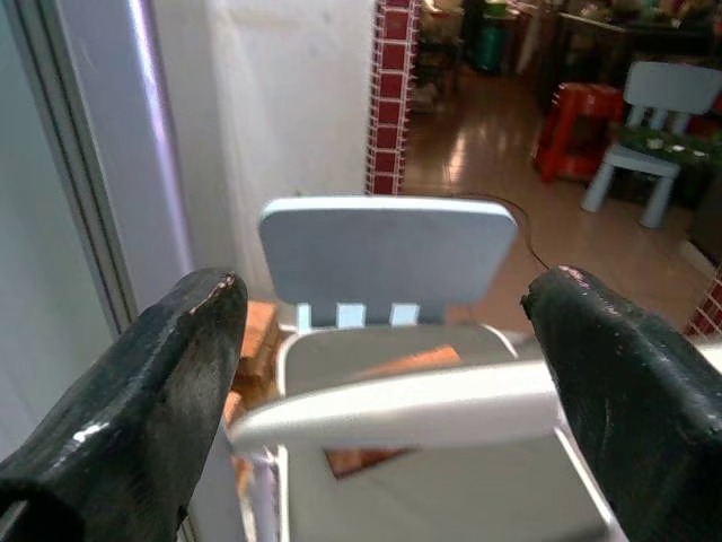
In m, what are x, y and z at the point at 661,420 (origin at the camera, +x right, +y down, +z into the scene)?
(0.041, 0.021, 0.062)

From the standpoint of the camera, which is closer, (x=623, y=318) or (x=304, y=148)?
(x=623, y=318)

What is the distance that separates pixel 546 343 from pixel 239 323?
6.5 cm

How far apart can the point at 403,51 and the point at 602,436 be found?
878mm

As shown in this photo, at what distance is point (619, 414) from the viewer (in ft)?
0.233

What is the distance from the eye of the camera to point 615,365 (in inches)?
2.79

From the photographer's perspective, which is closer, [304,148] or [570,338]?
[570,338]

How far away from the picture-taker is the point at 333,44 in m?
0.856

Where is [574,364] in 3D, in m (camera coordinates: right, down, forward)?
(0.039, 0.018, 0.084)

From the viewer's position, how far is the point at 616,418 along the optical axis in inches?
2.82

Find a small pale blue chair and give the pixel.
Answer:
[384, 243]

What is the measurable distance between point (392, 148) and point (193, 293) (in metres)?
0.888

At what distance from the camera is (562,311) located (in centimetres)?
8.8

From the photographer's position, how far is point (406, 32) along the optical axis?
2.706 ft

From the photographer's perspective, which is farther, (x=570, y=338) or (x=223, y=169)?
(x=223, y=169)

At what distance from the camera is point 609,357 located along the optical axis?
73 millimetres

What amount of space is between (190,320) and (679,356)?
7.4 centimetres

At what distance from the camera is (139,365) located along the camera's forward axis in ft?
0.208
